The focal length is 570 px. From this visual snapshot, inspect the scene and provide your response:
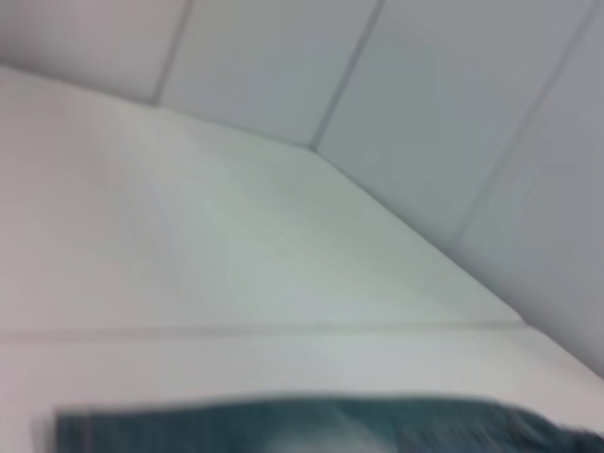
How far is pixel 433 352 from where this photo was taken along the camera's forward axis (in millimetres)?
648

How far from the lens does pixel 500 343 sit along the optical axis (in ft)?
2.522

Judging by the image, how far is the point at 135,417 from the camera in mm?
355

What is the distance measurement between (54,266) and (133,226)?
12.8 centimetres

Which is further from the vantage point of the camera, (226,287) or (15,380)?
(226,287)

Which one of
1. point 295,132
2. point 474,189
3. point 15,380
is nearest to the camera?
point 15,380

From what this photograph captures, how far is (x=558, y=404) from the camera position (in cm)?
68.1

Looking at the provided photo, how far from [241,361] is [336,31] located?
2.788 ft

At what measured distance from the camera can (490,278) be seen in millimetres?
1001

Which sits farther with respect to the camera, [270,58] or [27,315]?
[270,58]

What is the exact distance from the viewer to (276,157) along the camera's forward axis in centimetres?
111.2

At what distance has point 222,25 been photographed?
39.49 inches

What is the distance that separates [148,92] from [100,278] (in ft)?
1.956

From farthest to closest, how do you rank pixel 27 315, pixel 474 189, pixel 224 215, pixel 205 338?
1. pixel 474 189
2. pixel 224 215
3. pixel 205 338
4. pixel 27 315

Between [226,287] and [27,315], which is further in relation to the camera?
[226,287]

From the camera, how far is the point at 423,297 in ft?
2.590

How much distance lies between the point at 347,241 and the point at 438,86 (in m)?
0.418

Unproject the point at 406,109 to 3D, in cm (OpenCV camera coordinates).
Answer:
(21.7, -23.9, 113.5)

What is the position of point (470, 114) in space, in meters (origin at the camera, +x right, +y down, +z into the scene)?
(0.315, -0.209, 1.044)

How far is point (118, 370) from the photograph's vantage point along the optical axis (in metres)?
0.392

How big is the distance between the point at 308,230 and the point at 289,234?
0.192 feet

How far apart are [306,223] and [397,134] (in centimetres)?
40.0

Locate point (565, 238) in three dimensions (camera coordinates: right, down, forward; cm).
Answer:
(42.8, 1.3, 92.1)
